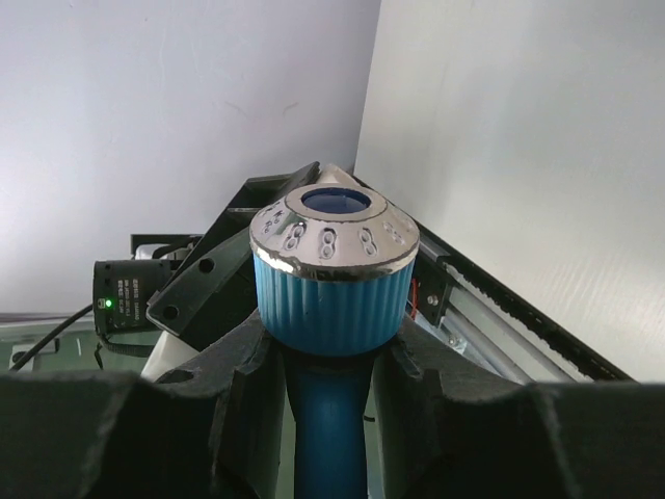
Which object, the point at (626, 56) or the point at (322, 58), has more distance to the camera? The point at (322, 58).
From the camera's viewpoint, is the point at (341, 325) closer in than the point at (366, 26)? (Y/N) Y.
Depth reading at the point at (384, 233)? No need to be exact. 8 cm.
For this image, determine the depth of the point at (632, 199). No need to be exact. 29 cm.
